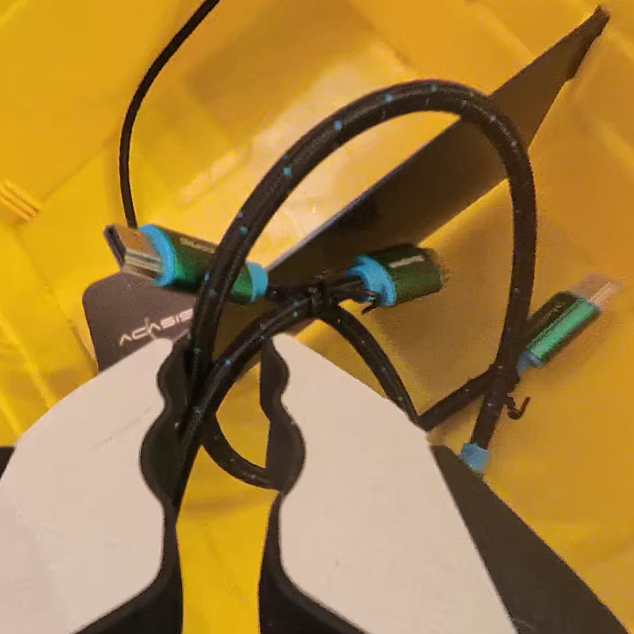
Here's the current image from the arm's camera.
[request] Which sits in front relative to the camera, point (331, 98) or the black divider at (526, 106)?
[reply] The black divider at (526, 106).
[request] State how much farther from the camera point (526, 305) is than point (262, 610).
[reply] Approximately 110 mm.
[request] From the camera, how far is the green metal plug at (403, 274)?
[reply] Approximately 172 mm.
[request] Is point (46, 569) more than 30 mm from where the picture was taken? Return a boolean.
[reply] True
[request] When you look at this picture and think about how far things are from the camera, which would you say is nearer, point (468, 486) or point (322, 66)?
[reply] Point (468, 486).
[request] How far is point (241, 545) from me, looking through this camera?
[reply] Approximately 223 mm.
